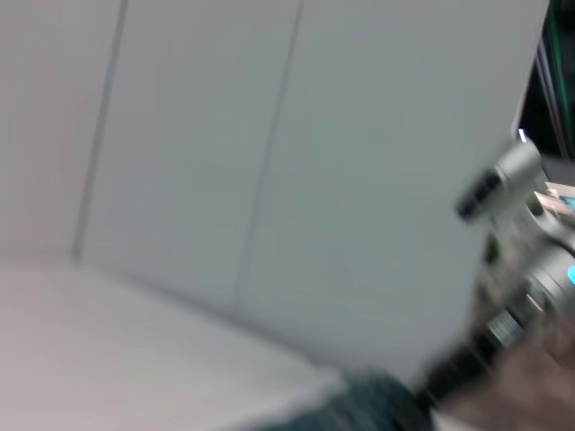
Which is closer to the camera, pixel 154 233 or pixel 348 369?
pixel 348 369

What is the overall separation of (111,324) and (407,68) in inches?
23.01

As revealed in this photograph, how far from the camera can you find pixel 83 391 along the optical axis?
57.7 cm

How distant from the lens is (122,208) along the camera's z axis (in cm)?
105.9

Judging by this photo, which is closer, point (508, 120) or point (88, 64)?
point (508, 120)

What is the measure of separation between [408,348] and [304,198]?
0.282 m

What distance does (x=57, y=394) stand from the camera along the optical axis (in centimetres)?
55.6

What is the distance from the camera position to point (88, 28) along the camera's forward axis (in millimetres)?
980

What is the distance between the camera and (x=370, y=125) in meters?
0.848

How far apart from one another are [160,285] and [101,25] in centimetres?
48.6

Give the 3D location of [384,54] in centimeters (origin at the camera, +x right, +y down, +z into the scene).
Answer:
(15.9, -25.3, 84.5)

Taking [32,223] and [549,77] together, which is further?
[549,77]

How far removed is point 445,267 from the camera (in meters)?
0.789

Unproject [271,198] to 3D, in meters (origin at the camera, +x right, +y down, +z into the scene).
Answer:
(-0.016, -0.033, 0.920)

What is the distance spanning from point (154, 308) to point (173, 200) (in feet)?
0.652

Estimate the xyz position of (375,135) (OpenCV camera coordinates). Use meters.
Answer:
(0.146, -0.129, 0.843)

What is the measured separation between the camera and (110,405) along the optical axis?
0.559 m

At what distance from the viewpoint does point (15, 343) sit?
66.3cm

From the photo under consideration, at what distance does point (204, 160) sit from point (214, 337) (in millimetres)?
315

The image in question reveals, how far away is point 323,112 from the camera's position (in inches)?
34.73

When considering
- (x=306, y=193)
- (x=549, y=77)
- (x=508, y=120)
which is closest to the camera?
(x=508, y=120)

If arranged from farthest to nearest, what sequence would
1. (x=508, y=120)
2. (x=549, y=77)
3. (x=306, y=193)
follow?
(x=549, y=77) → (x=306, y=193) → (x=508, y=120)

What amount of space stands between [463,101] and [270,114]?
30.9 cm
